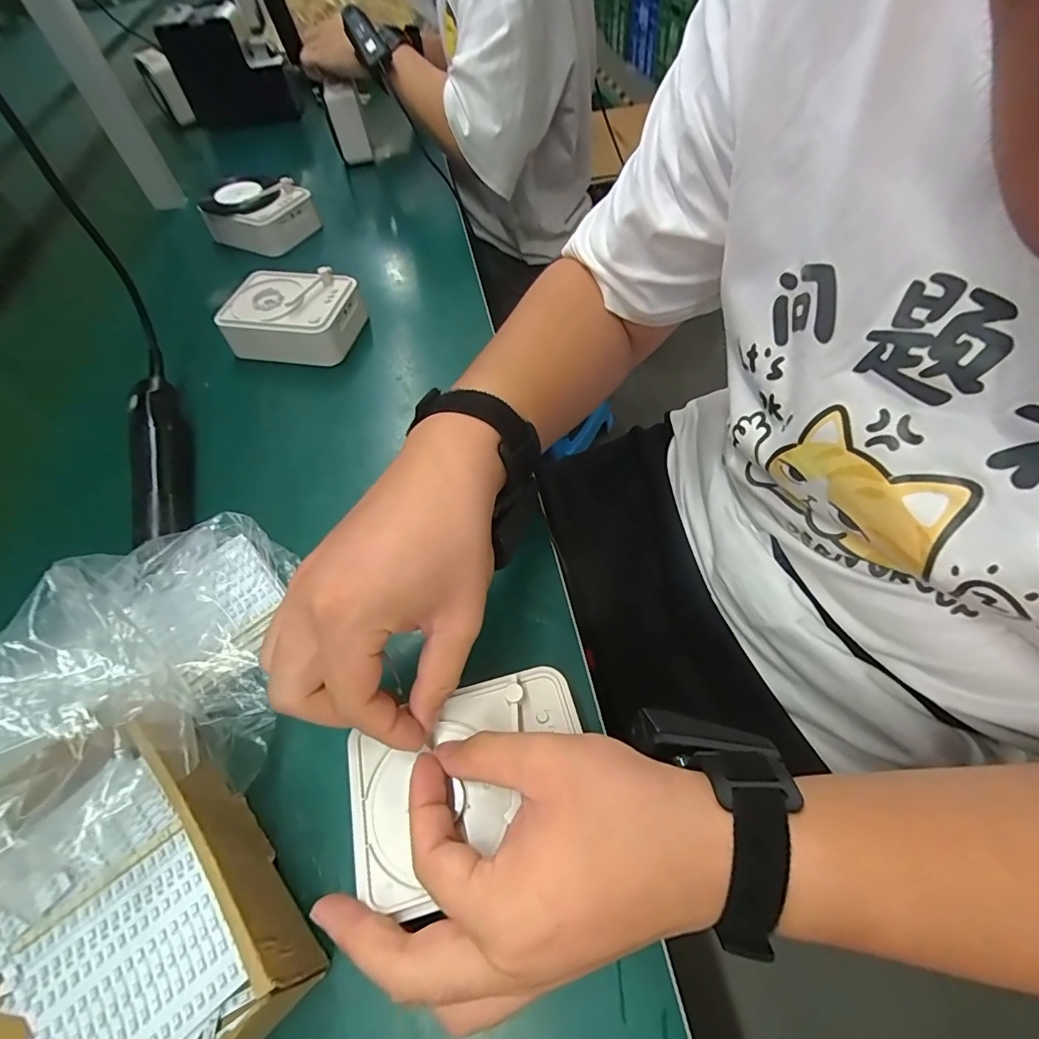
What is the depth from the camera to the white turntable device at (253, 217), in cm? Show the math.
Edges: (202, 219), (318, 216)
Actual size across the view ≈ 15.6 cm
Size in pixels = √((318 − 202)² + (219 − 216)²) = 116 px
Focal length ≈ 490 px
Depth = focal length × actual size / size in pixels = 490 × 15.6 / 116 = 65.9 cm
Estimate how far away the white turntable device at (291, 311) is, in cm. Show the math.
Edges: (213, 317), (368, 317)
Actual size across the view ≈ 16.6 cm
Size in pixels = 368 − 213 = 155 px
Depth = focal length × actual size / size in pixels = 490 × 16.6 / 155 = 52.5 cm
